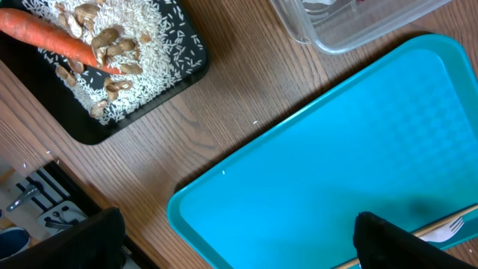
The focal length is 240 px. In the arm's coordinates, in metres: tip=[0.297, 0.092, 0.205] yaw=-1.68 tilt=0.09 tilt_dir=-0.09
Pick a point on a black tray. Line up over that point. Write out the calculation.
Black tray: pixel (20, 56)
Where the gripper would land: (240, 100)
Offset right in the picture ~ -0.250 m
Offset up in the picture ~ 0.049 m
Picture right, in the arm's axes = (cos(yaw), sin(yaw)) = (cos(-1.68), sin(-1.68)) = (-0.109, -0.994)
Picture up, in the arm's axes = (-sin(yaw), cos(yaw)) = (0.994, -0.109)
Move = offset right * picture right + offset up * picture up = -0.250 * (-0.109, -0.994) + 0.049 * (0.994, -0.109) = (0.076, 0.243) m
New position = tip + move = (0.297, 0.092) + (0.076, 0.243) = (0.373, 0.335) m
Length of the move = sqrt(0.076**2 + 0.243**2) = 0.255 m
Already lined up (within 0.02 m)? 0.255 >= 0.02, so no
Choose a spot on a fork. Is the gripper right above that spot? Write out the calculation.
Fork: pixel (444, 232)
Where the gripper would land: (240, 100)
Offset right in the picture ~ 0.298 m
Offset up in the picture ~ -0.187 m
Picture right, in the arm's axes = (cos(yaw), sin(yaw)) = (cos(-1.68), sin(-1.68)) = (-0.109, -0.994)
Picture up, in the arm's axes = (-sin(yaw), cos(yaw)) = (0.994, -0.109)
Move = offset right * picture right + offset up * picture up = 0.298 * (-0.109, -0.994) + (-0.187) * (0.994, -0.109) = (-0.218, -0.276) m
New position = tip + move = (0.297, 0.092) + (-0.218, -0.276) = (0.079, -0.184) m
Length of the move = sqrt((-0.218)**2 + (-0.276)**2) = 0.352 m
Lined up (within 0.02 m)? 0.352 >= 0.02, so no
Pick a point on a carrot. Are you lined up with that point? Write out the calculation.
Carrot: pixel (30, 30)
Where the gripper would land: (240, 100)
Offset right in the picture ~ -0.216 m
Offset up in the picture ~ 0.076 m
Picture right, in the arm's axes = (cos(yaw), sin(yaw)) = (cos(-1.68), sin(-1.68)) = (-0.109, -0.994)
Picture up, in the arm's axes = (-sin(yaw), cos(yaw)) = (0.994, -0.109)
Move = offset right * picture right + offset up * picture up = -0.216 * (-0.109, -0.994) + 0.076 * (0.994, -0.109) = (0.099, 0.206) m
New position = tip + move = (0.297, 0.092) + (0.099, 0.206) = (0.396, 0.298) m
Length of the move = sqrt(0.099**2 + 0.206**2) = 0.229 m
Lined up (within 0.02 m)? 0.229 >= 0.02, so no
